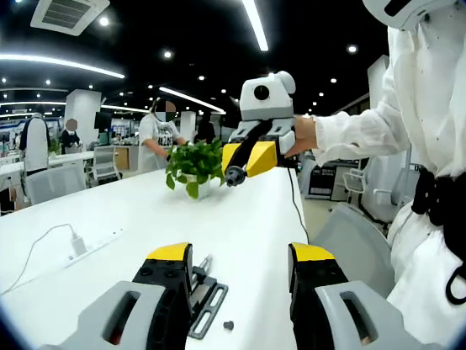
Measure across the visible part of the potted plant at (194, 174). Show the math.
Real span ≈ 25.7 cm
Endpoints: (192, 144), (196, 198)
Span in pixels = √((196 − 192)² + (198 − 144)²) = 54 px
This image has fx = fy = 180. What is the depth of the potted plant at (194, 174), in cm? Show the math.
Depth = focal length × real span ÷ span in pixels = 180 × 25.7 ÷ 54 = 85.7 cm
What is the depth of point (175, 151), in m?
0.846
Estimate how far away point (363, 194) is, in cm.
202.2
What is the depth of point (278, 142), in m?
0.198
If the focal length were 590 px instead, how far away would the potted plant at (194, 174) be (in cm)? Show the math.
Depth = focal length × real span ÷ span in pixels = 590 × 25.7 ÷ 54 = 280.8 cm
